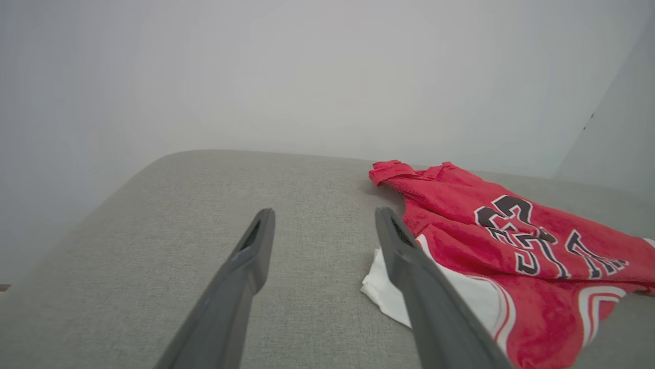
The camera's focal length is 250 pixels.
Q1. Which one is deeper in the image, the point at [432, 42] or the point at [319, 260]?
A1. point at [432, 42]

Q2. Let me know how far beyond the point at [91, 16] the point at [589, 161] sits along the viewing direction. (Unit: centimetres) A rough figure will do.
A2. 29

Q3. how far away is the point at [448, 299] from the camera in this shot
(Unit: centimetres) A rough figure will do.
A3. 6

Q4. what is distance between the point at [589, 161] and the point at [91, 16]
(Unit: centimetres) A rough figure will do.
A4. 138

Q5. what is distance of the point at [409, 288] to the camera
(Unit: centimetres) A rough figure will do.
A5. 7

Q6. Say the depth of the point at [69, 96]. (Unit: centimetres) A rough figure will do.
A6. 56

